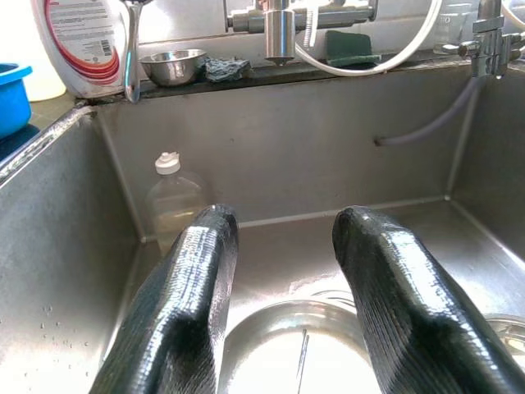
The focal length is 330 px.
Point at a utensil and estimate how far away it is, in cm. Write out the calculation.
Location: (175, 67)
Edges: (146, 72), (204, 64)
Size in the image = √((204 - 146)² + (72 - 64)²) = 59 px
Real size ≈ 7.4 cm
Depth = focal length · real size / size in the image = 330 · 7.4 / 59 = 41.4 cm
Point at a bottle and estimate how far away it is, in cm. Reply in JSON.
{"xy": [83, 32], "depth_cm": 36.6}
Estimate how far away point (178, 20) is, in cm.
42.2
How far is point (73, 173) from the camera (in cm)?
33.4
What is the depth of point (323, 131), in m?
0.47
